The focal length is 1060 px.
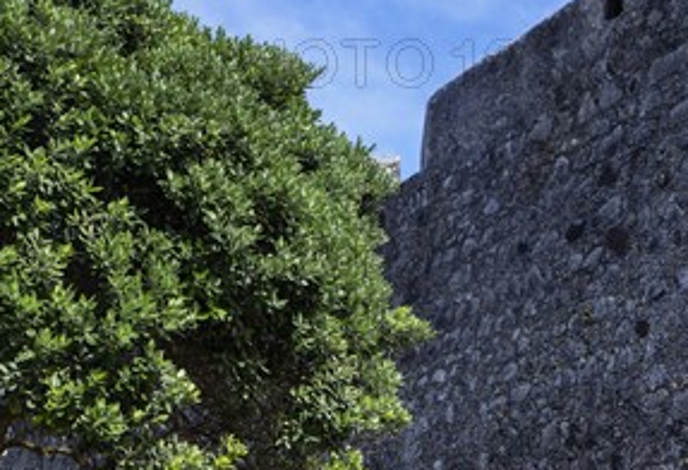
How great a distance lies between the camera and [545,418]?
1288 centimetres

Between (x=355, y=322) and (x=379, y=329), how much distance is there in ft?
2.74

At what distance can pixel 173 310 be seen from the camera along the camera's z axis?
6.16m

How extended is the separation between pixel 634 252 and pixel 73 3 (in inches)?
282

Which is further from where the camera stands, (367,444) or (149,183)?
(367,444)

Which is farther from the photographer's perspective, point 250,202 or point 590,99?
point 590,99

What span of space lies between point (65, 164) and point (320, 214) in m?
1.71

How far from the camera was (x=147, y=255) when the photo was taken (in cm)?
640

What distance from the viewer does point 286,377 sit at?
7.16m

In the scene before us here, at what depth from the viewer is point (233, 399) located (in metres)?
7.20

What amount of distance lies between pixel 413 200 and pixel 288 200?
1074cm

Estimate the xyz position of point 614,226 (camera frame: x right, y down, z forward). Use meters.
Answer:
(3.28, -0.11, 12.69)

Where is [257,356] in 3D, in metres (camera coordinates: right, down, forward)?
(-0.57, 0.80, 7.01)

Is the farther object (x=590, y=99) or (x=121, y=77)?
(x=590, y=99)

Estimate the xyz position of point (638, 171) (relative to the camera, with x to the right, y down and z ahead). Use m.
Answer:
(3.53, -0.76, 12.55)

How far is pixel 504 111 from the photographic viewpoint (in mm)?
15598

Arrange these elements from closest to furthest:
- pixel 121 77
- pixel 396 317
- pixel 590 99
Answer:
pixel 121 77 < pixel 396 317 < pixel 590 99

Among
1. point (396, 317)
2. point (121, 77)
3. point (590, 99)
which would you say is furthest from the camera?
point (590, 99)

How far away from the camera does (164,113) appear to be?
6764mm

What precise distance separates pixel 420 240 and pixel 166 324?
11.2 meters

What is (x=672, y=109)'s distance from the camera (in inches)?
484

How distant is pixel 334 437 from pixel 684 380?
517cm

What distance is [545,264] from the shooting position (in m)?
13.8
